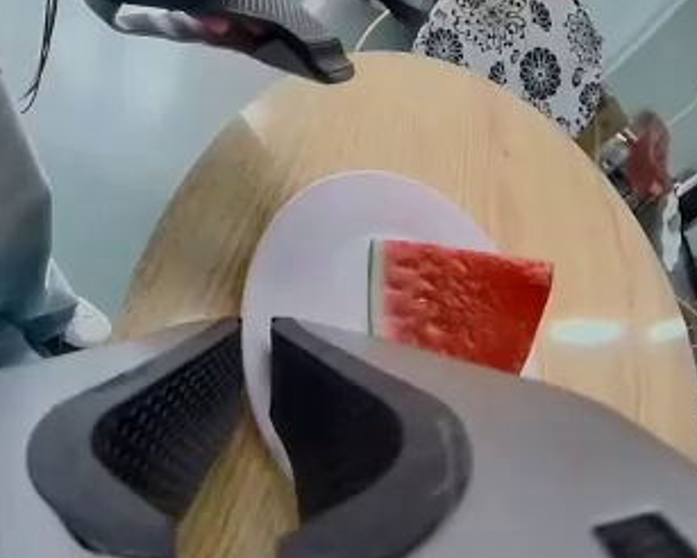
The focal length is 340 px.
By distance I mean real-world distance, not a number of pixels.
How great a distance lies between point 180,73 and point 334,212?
45.81 inches

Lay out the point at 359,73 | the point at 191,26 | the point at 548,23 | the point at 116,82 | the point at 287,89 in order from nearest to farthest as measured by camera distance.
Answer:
the point at 191,26
the point at 287,89
the point at 359,73
the point at 548,23
the point at 116,82

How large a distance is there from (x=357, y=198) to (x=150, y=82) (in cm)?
110.9

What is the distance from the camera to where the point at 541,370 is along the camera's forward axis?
19.5 centimetres

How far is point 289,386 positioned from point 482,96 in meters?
0.303

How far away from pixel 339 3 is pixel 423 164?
211.2 centimetres

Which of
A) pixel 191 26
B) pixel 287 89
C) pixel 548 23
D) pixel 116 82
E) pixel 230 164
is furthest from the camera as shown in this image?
pixel 116 82

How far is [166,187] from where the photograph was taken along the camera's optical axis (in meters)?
0.822

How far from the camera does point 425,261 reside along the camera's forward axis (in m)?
0.138

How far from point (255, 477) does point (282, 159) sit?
0.125 meters

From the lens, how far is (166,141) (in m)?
0.852

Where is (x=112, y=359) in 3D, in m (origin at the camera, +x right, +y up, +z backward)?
(-0.055, -0.023, -0.074)

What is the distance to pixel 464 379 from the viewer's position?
0.085 m

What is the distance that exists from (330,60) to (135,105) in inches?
41.08

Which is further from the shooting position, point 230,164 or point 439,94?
point 439,94

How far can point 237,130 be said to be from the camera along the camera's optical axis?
5.53 inches

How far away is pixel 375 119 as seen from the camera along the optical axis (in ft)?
0.635

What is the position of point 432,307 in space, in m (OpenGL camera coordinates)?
(0.030, -0.010, -0.129)

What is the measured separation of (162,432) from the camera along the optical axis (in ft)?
0.254

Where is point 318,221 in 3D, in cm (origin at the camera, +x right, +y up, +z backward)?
(-1.2, 2.4, -14.3)

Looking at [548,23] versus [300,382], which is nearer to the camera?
[300,382]

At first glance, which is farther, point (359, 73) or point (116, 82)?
point (116, 82)

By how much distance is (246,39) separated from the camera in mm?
101
